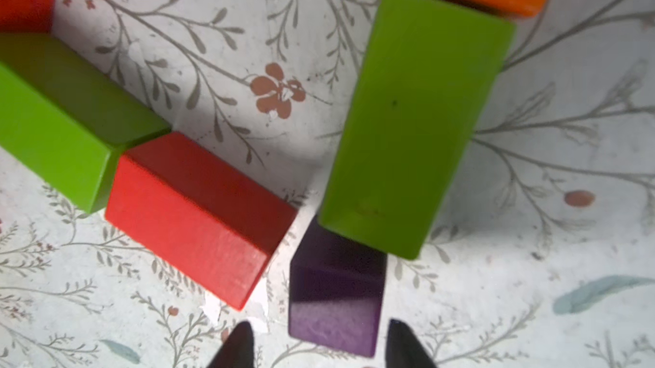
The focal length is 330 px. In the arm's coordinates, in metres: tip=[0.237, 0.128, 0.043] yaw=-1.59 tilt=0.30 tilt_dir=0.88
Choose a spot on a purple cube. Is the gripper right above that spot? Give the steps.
Purple cube: pixel (337, 269)
Going straight down, the gripper lands at: (332, 322)
Gap right in the picture ≈ 0.002 m
Gap up in the picture ≈ 0.019 m
Picture right, in the arm's axes = (cos(yaw), sin(yaw)) = (cos(-1.59), sin(-1.59)) = (-0.019, -1.000)
Picture up, in the arm's axes = (-sin(yaw), cos(yaw)) = (1.000, -0.019)
Move = gap right * picture right + gap up * picture up = 0.002 * (-0.019, -1.000) + 0.019 * (1.000, -0.019) = (0.019, -0.002) m
New position = tip + move = (0.237, 0.128) + (0.019, -0.002) = (0.256, 0.126) m
Length of the move = sqrt(0.019^2 + (-0.002)^2) = 0.019 m
Lined up (within 0.02 m)? 0.019 < 0.02, so yes
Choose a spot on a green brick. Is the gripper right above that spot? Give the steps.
Green brick: pixel (437, 45)
Going straight down, the gripper lands at: (332, 322)
Gap right in the picture ≈ 0.025 m
Gap up in the picture ≈ 0.076 m
Picture right, in the arm's axes = (cos(yaw), sin(yaw)) = (cos(-1.59), sin(-1.59)) = (-0.019, -1.000)
Picture up, in the arm's axes = (-sin(yaw), cos(yaw)) = (1.000, -0.019)
Move = gap right * picture right + gap up * picture up = 0.025 * (-0.019, -1.000) + 0.076 * (1.000, -0.019) = (0.076, -0.026) m
New position = tip + move = (0.237, 0.128) + (0.076, -0.026) = (0.313, 0.102) m
Length of the move = sqrt(0.076^2 + (-0.026)^2) = 0.080 m
Lined up (within 0.02 m)? 0.080 >= 0.02, so no
